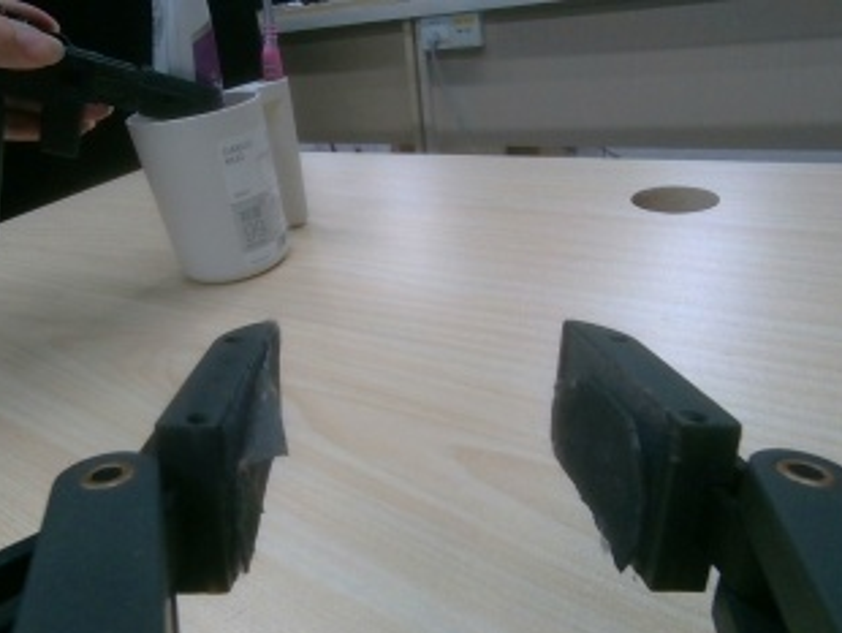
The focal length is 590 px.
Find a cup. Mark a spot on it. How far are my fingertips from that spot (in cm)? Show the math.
Where the fingertips would meet: pixel (412, 360), depth ≈ 11.2 cm
Cup: pixel (205, 153), depth ≈ 31.1 cm
Forward = object depth - fingertip depth = 31.1 - 11.2 = 19.9 cm
Right of the fingertips ≈ -9.3 cm
Down from the fingertips ≈ -9.7 cm
Total distance = sqrt(forward^2 + right^2 + down^2) = sqrt(19.9^2 + (-9.3)^2 + (-9.7)^2) = 24.0 cm
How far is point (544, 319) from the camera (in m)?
0.27
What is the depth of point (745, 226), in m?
0.32
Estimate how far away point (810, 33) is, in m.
1.20
